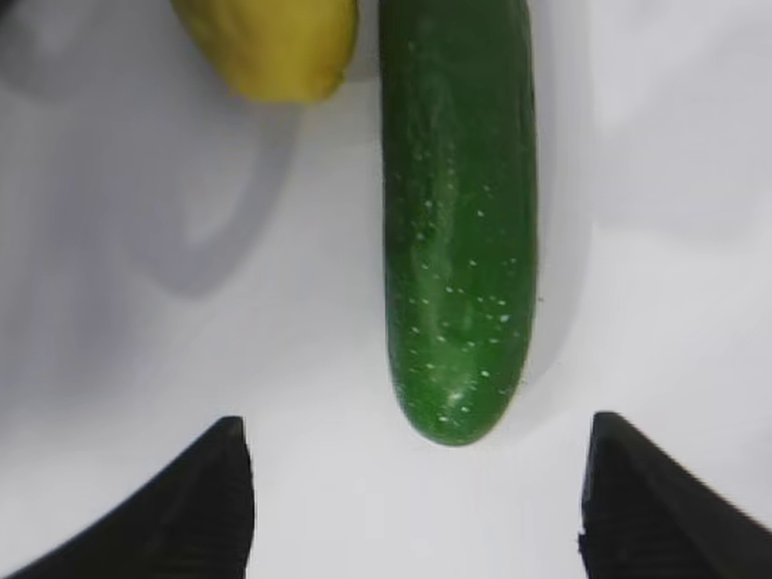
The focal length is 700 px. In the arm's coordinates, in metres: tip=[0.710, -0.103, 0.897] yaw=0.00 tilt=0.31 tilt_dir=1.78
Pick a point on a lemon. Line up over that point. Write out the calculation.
Lemon: pixel (273, 41)
Going straight down, the gripper lands at: (425, 373)
Error right in the image: about -0.040 m
Error up in the image: about 0.089 m
Image right, in the arm's axes = (cos(yaw), sin(yaw)) = (cos(0.00), sin(0.00)) = (1.000, 0.000)
Image up, in the arm's axes = (-sin(yaw), cos(yaw)) = (0.000, 1.000)
Move = error right * image right + error up * image up = -0.040 * (1.000, 0.000) + 0.089 * (0.000, 1.000) = (-0.040, 0.089) m
New position = tip + move = (0.710, -0.103) + (-0.040, 0.089) = (0.670, -0.014) m
Distance to move = sqrt((-0.040)^2 + 0.089^2) = 0.098 m
Already lined up (within 0.02 m)? 0.098 >= 0.02, so no
